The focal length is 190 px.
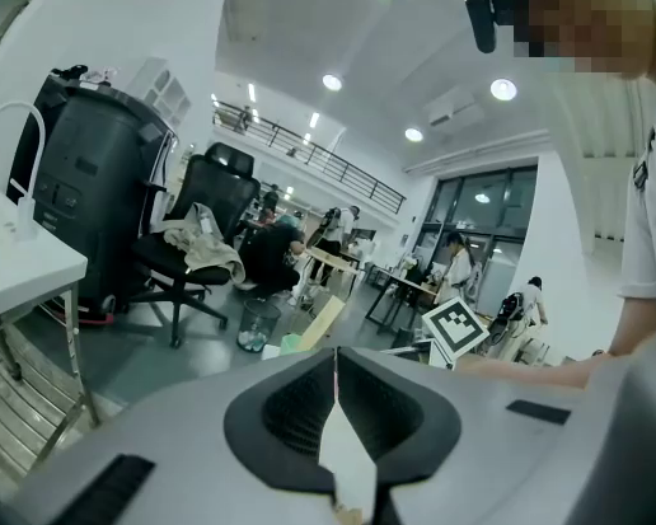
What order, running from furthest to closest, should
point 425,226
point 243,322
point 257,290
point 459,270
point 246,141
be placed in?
1. point 425,226
2. point 246,141
3. point 459,270
4. point 257,290
5. point 243,322

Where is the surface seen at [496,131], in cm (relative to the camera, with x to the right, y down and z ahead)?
(441.9, -342.2, 333.7)

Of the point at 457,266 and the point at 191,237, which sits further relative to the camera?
the point at 457,266

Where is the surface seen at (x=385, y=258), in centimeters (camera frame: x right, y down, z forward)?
(214.7, -13.0, 691.3)

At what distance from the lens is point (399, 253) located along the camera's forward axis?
21.057ft

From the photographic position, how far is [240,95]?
4.85 metres

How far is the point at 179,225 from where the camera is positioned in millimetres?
980

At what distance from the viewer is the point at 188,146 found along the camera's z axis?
8.918 ft

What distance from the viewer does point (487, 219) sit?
4.01 m

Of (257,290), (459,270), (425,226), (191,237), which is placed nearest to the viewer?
(191,237)

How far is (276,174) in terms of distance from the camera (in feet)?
18.78

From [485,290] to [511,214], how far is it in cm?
197.8

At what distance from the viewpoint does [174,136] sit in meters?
0.83

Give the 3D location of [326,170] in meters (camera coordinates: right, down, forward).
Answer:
(-0.085, -3.121, 6.109)

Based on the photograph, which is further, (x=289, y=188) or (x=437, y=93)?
(x=289, y=188)

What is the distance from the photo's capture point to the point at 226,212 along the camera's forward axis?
1.22 m

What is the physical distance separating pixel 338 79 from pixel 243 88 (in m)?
3.29

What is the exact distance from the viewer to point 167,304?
1.14 metres

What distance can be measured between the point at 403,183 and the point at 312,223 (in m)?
3.90

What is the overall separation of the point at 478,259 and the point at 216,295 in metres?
5.34

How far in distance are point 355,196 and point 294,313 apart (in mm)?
5242

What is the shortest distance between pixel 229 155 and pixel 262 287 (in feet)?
3.87
